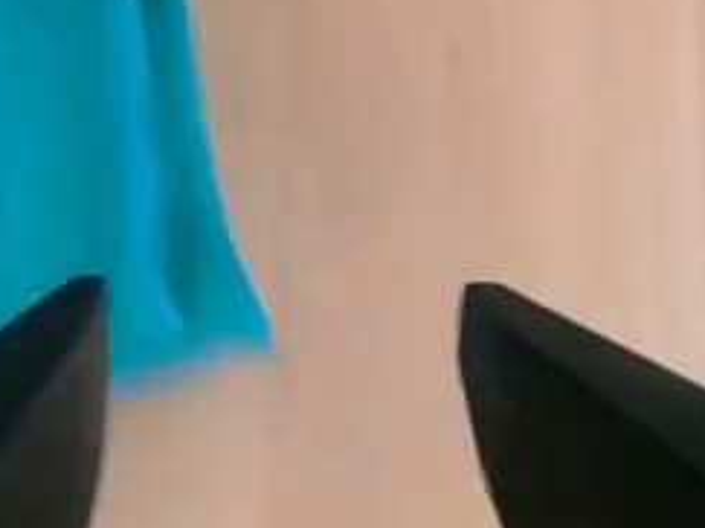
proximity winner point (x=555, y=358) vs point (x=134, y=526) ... Point (x=555, y=358).
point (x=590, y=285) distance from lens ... 26 cm.
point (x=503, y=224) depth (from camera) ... 25 cm.
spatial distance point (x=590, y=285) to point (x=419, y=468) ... 7 cm.
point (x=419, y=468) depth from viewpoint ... 23 cm.
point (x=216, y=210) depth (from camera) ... 19 cm.
